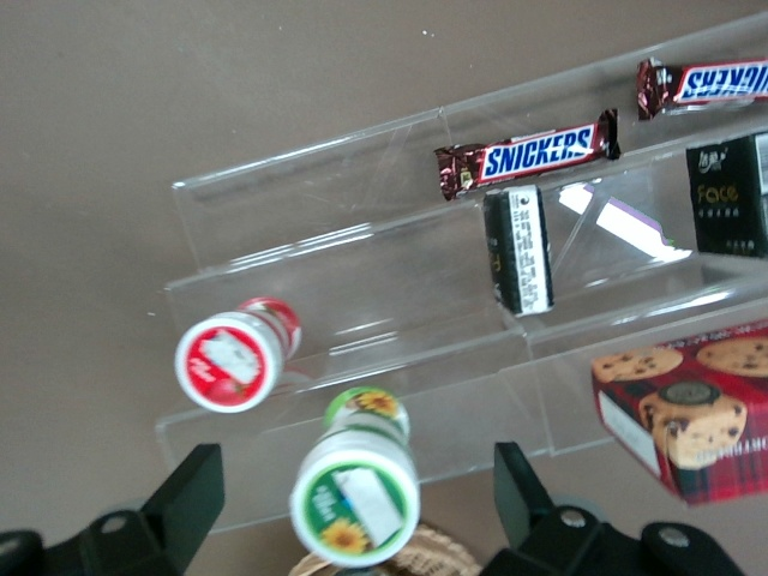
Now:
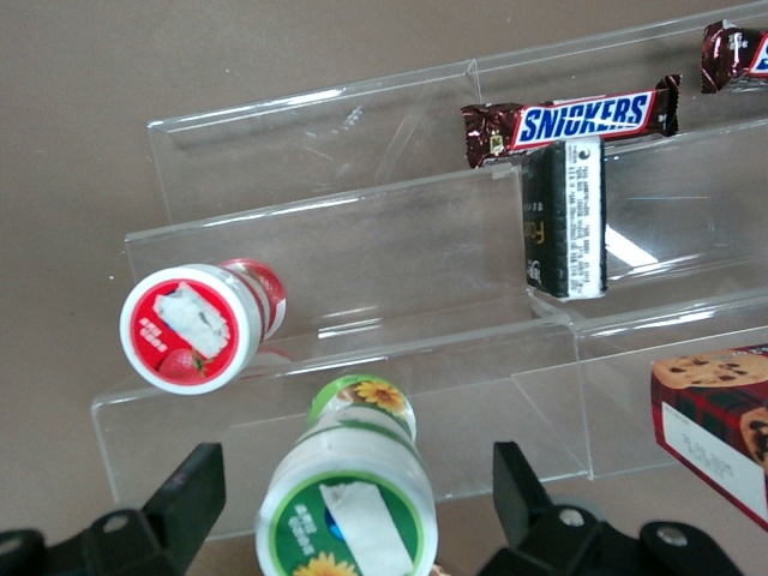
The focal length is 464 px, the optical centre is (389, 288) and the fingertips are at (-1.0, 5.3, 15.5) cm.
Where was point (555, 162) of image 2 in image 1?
[502, 208]
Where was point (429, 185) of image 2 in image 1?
[408, 225]
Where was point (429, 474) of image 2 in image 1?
[416, 460]
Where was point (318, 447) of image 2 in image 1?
[331, 445]
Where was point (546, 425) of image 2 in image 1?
[513, 414]
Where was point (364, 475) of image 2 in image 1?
[363, 463]
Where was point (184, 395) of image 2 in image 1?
[229, 413]
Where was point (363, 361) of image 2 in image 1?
[364, 376]
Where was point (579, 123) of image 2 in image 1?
[534, 156]
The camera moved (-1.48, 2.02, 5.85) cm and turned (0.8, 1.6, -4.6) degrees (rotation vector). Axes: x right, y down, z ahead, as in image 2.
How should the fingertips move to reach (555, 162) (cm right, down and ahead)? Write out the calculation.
Match in image 1: (502, 208)
Lens distortion: small
Without the rotation = (502, 208) rotated by (-0.8, -1.6, 4.6) degrees = (494, 224)
Shift in y = 224 - 162 = 62 px
Pixels from centre = 224 - 288 = -64 px
Depth = (focal length · move down - pixels from centre · move ahead) / shift = (464 · 2.02 - (-64) · 5.85) / 62 = (937.28 - (-374.4)) / 62 = 1311.68 / 62 = 21.2 cm
Right of the camera = (x - centre x) · depth / focal length = (555 - 389) · 21.2 / 464 = 7.6 cm
Down from the camera = (y - centre y) · depth / focal length = (162 - 288) · 21.2 / 464 = -5.8 cm
From the fingertips = (right, down, depth) - fingertips = (7.6, -5.8, 21.2) - (-1.0, 5.3, 15.5) = (8.6, -11.1, 5.7) cm
Between the fingers? no
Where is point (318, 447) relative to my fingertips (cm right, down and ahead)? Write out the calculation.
Match in image 1: (331, 445)
Lens distortion: small, but there's too little parallax to triangulate reliably
Depth by eye ≈ 13.9 cm
Right of the camera = (x - centre x) · depth / focal length = (318 - 389) · 13.9 / 464 = -2.1 cm
Down from the camera = (y - centre y) · depth / focal length = (447 - 288) · 13.9 / 464 = 4.8 cm
From the fingertips = (right, down, depth) - fingertips = (-2.1, 4.8, 13.9) - (-1.0, 5.3, 15.5) = (-1.1, -0.5, -1.6) cm
Between the fingers? yes
